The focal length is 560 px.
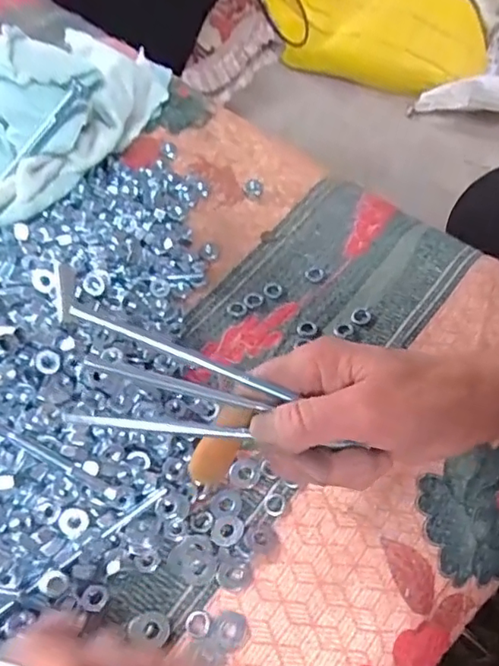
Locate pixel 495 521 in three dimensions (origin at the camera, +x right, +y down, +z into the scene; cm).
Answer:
(15.0, 11.6, 31.2)

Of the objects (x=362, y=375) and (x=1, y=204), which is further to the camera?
(x=1, y=204)

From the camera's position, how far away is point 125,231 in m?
0.432

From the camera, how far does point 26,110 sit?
0.425 m

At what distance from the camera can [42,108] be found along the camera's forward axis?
42.3cm

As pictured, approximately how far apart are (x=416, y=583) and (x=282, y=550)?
0.077m

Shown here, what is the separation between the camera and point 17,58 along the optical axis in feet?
1.411

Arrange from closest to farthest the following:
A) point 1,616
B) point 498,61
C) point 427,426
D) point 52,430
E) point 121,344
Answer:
point 427,426, point 1,616, point 52,430, point 121,344, point 498,61

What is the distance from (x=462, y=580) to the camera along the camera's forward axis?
11.95 inches

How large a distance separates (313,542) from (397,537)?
1.88 inches

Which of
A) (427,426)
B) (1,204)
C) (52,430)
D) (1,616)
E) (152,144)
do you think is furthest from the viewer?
(152,144)

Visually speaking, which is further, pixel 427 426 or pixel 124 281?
pixel 124 281

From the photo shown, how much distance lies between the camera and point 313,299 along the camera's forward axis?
40.3 cm

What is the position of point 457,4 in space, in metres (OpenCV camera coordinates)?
(0.476, -0.717, 1.341)

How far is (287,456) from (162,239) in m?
0.219

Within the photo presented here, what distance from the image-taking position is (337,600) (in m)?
0.278

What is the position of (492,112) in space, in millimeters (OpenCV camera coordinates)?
(568, -494, 1330)

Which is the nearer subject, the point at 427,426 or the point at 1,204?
the point at 427,426

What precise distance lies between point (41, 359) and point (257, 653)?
0.684 feet

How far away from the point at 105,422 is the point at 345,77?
1.371 meters

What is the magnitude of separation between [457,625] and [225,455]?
0.189 metres

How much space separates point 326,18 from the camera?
54.25 inches

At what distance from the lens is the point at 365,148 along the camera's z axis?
1.338 meters
